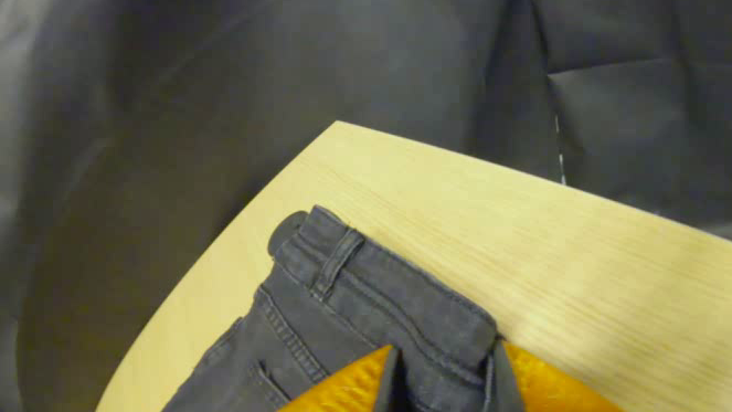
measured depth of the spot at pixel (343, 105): 452 mm
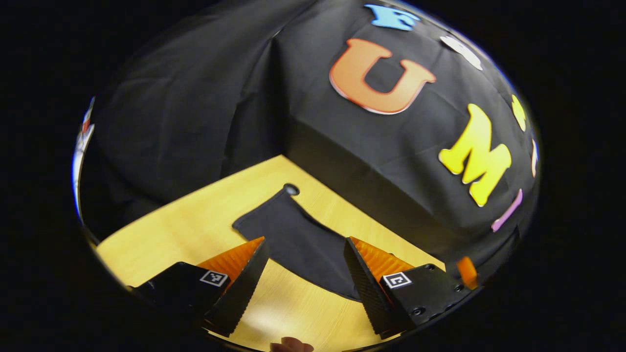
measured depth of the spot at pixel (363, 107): 377 mm
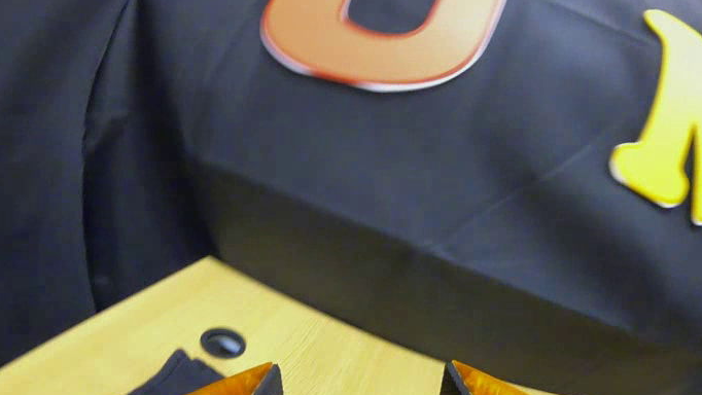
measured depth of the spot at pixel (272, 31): 325 mm
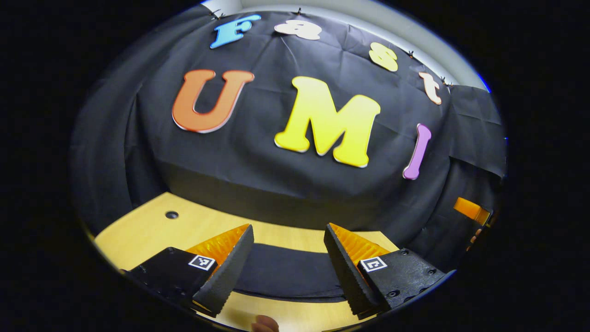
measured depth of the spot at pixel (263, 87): 413 mm
